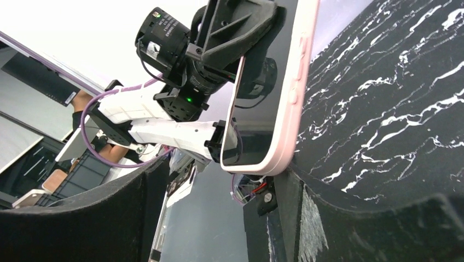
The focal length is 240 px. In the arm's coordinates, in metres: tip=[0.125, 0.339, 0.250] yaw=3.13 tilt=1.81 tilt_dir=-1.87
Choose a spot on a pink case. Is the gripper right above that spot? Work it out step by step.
Pink case: pixel (273, 166)
Spot straight below the gripper: (224, 164)
Gap right in the picture: about 0.033 m
Gap up in the picture: about -0.036 m
Picture right, in the arm's axes = (cos(yaw), sin(yaw)) = (cos(3.13), sin(3.13)) = (-1.000, 0.012)
Picture up, in the arm's axes = (-sin(yaw), cos(yaw)) = (-0.012, -1.000)
Move = gap right * picture right + gap up * picture up = 0.033 * (-1.000, 0.012) + (-0.036) * (-0.012, -1.000) = (-0.033, 0.036) m
Goal = tip + move = (0.125, 0.339) + (-0.033, 0.036) = (0.092, 0.375) m
Length of the move = sqrt((-0.033)^2 + 0.036^2) = 0.049 m
Lined up (within 0.02 m)? 0.049 >= 0.02, so no
